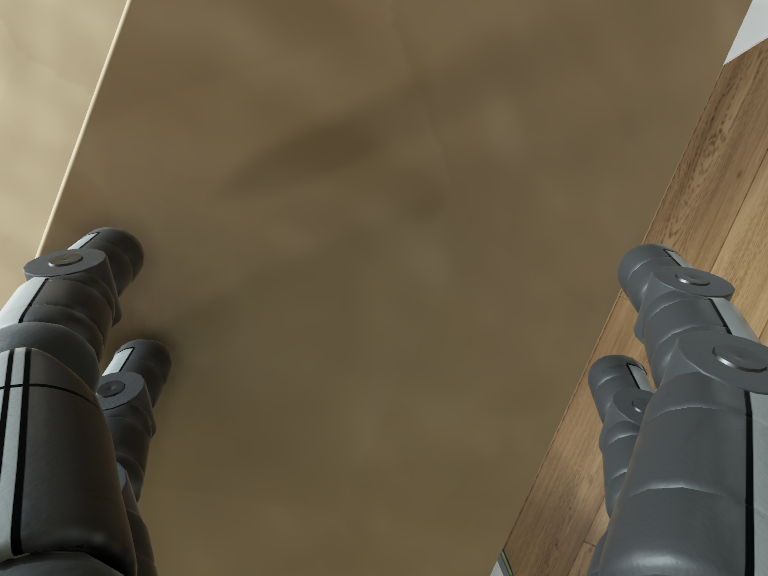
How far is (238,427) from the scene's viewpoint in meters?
0.17

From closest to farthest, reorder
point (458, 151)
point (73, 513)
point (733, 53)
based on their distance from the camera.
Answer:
point (73, 513)
point (458, 151)
point (733, 53)

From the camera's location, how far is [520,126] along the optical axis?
0.18m

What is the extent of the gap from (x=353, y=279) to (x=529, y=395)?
0.11m

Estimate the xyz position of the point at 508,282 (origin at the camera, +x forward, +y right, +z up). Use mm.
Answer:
(195, 54, 2)

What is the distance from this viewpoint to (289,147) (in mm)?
152

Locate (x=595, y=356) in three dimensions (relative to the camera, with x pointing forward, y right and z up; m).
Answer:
(1.245, 0.582, -0.189)

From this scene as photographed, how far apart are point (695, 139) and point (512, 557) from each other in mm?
1253

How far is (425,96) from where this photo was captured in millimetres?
165

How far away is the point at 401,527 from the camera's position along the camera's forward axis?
0.668 ft

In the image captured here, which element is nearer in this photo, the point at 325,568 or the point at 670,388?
the point at 670,388

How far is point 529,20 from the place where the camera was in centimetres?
17.3

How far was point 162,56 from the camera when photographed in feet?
0.44

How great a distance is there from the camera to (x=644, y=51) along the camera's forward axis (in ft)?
0.64

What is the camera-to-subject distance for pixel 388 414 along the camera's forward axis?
188 millimetres

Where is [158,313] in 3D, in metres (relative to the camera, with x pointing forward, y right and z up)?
(0.149, -0.074, -0.008)

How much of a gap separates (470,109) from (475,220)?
4.2 cm

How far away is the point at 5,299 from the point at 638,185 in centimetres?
32.1

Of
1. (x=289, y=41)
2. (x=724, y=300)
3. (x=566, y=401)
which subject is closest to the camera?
(x=724, y=300)

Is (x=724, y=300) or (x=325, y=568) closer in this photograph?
(x=724, y=300)

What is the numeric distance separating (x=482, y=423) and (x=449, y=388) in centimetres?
2.7

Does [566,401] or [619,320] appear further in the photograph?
[619,320]

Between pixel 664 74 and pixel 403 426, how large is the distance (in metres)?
0.19
